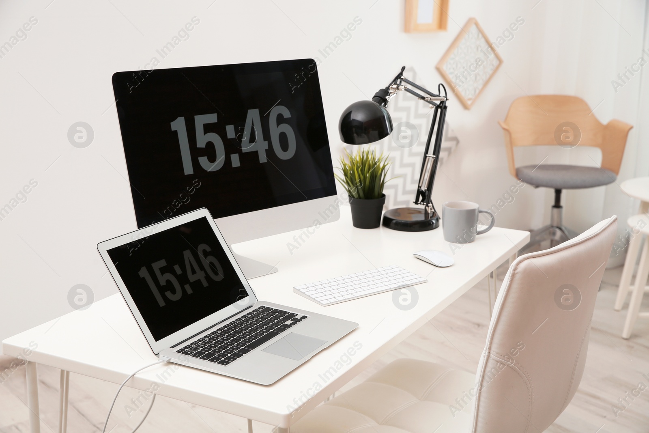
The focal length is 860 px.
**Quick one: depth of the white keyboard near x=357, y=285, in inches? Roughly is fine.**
Around 78 inches

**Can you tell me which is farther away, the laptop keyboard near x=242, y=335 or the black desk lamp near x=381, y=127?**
The black desk lamp

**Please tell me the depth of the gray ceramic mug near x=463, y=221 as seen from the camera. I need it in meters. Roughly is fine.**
Around 2.25 meters

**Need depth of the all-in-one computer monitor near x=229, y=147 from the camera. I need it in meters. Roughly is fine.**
Around 2.07 meters

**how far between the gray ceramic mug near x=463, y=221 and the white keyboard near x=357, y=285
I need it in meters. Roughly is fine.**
Around 0.42 meters

